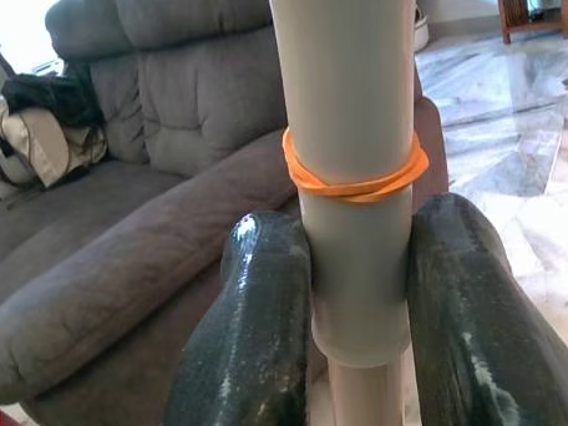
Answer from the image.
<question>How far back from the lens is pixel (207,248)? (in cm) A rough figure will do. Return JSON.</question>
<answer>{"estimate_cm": 79}</answer>
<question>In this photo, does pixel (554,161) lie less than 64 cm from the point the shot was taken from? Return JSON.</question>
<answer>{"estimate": false}</answer>
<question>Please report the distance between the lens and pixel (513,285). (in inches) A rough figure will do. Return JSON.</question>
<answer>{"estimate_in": 3}</answer>
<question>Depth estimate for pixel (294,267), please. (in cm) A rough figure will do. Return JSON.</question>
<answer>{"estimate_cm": 8}</answer>
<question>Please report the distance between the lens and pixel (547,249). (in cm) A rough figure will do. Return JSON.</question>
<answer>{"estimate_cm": 115}</answer>
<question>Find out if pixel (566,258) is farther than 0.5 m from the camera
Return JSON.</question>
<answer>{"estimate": true}</answer>
